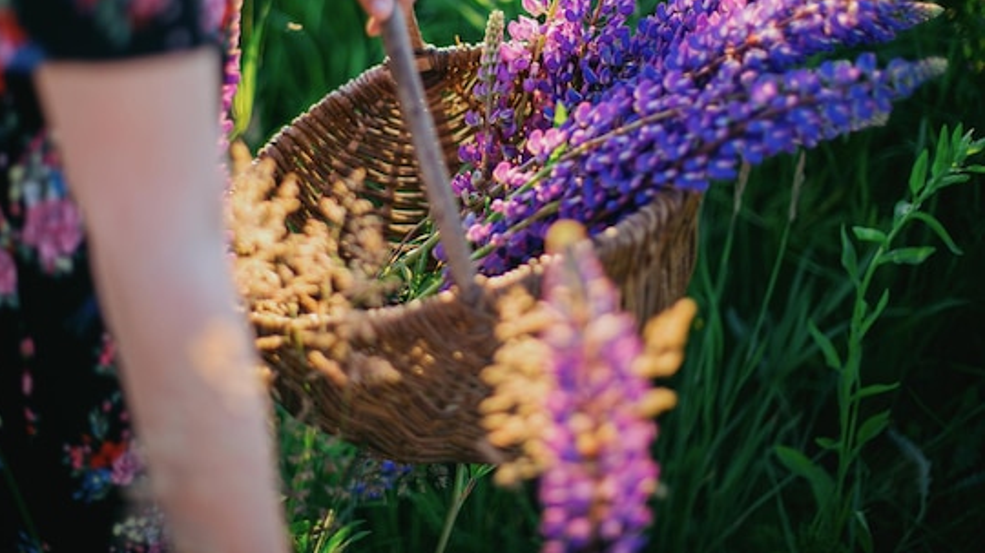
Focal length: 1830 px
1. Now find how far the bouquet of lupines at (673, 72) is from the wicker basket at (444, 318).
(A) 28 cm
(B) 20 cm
(A)
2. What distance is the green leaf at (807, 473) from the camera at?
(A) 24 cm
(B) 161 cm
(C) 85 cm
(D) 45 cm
(B)
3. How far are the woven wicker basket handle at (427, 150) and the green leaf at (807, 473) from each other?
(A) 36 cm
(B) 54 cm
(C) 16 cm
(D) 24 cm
(B)
